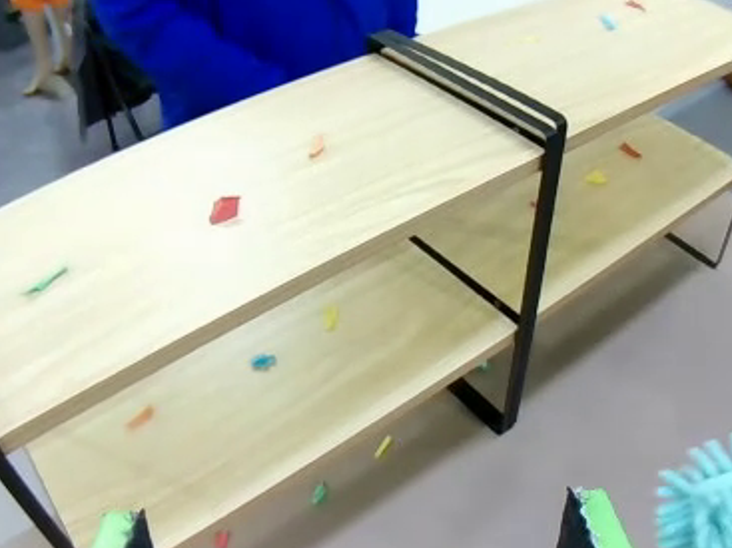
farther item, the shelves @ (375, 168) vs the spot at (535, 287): spot at (535, 287)
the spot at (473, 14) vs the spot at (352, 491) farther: spot at (473, 14)
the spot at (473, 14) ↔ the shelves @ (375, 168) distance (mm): 1158
